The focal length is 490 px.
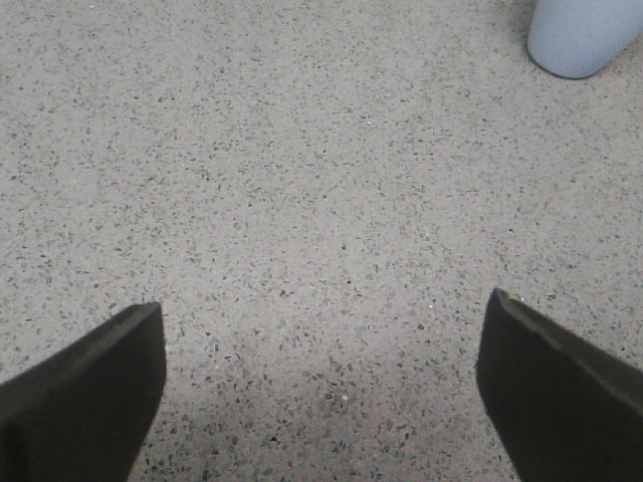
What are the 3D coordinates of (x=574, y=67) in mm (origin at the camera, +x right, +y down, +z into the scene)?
(172, -103, 339)

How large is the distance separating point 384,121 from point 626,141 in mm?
160

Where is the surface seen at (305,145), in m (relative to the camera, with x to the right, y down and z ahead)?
(-0.010, -0.044, 0.293)

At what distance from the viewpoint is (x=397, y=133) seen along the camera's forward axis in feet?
1.00

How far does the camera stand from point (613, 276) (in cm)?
26.7

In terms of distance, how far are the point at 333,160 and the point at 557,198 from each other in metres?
0.13

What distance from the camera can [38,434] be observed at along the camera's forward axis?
2.65 inches

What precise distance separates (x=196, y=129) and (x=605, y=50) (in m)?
0.27

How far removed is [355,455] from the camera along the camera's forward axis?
0.21 m

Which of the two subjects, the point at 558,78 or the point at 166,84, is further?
the point at 558,78

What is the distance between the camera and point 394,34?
1.171 ft

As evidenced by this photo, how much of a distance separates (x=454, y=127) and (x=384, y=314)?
13.9cm

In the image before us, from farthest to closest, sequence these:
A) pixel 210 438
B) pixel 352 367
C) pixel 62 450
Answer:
pixel 352 367 → pixel 210 438 → pixel 62 450

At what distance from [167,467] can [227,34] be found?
26.4 centimetres

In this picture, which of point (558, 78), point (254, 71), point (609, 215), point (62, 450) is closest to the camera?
point (62, 450)

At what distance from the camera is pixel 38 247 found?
0.24 meters

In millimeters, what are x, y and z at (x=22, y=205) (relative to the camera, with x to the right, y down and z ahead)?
(-152, -7, 252)

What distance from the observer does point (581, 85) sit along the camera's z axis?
34.9 cm

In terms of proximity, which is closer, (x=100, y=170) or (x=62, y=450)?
(x=62, y=450)

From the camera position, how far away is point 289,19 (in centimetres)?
35.3

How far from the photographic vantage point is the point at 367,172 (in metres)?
0.29

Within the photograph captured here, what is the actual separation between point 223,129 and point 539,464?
0.25 meters

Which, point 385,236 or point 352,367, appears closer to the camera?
point 352,367
